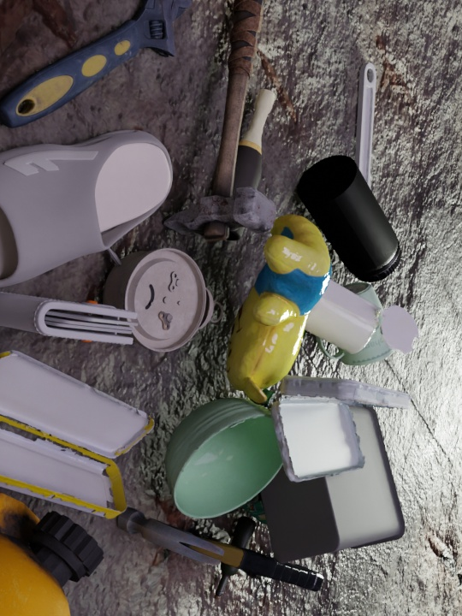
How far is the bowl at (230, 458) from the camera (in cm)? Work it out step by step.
Edge pixels: (222, 398), (222, 515)
True size parallel to the image plane: about 13.2 cm
Size in the image = 515 - 398 = 117 px
Focal length: about 790 px
Depth = focal length * true size / size in the image = 790 * 13.2 / 117 = 89.1 cm
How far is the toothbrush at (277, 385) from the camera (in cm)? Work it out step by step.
Edge pixels: (304, 343), (262, 405)
True size parallel to the image plane: about 9.9 cm
Size in the image = sqrt((304 - 262)^2 + (405 - 343)^2) = 75 px
Depth = focal length * true size / size in the image = 790 * 9.9 / 75 = 104.3 cm
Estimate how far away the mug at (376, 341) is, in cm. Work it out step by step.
Edge pixels: (354, 281), (354, 365)
True size parallel to the image plane: about 12.1 cm
Size in the image = 365 - 281 = 84 px
Depth = focal length * true size / size in the image = 790 * 12.1 / 84 = 113.8 cm
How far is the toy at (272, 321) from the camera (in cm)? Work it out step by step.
Edge pixels: (313, 223), (245, 394)
True size parallel to the image plane: about 20.5 cm
Size in the image = sqrt((313 - 245)^2 + (394 - 223)^2) = 184 px
Depth = focal length * true size / size in the image = 790 * 20.5 / 184 = 88.0 cm
